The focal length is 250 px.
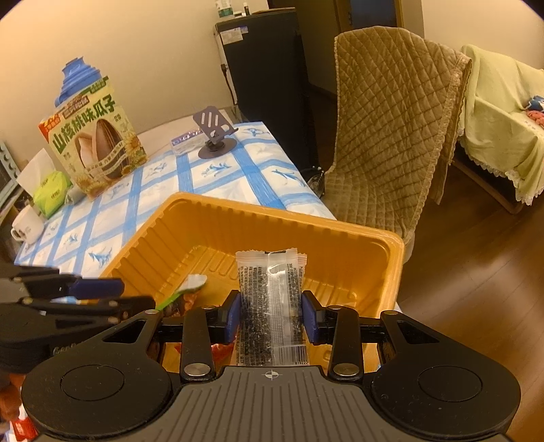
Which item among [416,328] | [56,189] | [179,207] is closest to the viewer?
[416,328]

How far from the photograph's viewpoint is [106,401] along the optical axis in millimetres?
38

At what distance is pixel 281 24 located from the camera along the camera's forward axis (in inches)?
26.75

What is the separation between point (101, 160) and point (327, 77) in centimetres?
274.7

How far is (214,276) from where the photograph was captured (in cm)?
28.7

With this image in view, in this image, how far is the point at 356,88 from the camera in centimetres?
63.2

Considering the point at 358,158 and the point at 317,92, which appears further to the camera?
the point at 317,92

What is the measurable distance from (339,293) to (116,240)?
0.360m

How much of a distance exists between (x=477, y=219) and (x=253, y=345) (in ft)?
5.209

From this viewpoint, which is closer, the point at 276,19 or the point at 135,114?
the point at 276,19

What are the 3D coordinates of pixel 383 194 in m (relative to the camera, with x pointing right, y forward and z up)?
(0.351, 0.740, 0.129)

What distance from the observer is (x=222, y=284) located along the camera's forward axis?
27.9 centimetres

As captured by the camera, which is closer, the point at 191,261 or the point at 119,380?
the point at 119,380

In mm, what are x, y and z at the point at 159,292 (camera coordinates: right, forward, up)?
(-136, 284, -70)

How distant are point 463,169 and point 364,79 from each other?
137.2cm

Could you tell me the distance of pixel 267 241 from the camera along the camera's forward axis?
10.31 inches

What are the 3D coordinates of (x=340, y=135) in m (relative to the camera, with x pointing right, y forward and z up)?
(0.234, 0.791, 0.337)

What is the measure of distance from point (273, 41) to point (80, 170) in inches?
29.90

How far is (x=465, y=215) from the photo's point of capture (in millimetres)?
1170

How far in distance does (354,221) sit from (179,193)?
22.61 inches

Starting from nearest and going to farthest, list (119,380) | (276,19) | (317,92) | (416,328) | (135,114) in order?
(119,380) < (416,328) < (276,19) < (135,114) < (317,92)

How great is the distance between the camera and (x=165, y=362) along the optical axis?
21.8 centimetres

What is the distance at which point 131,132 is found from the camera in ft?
1.653
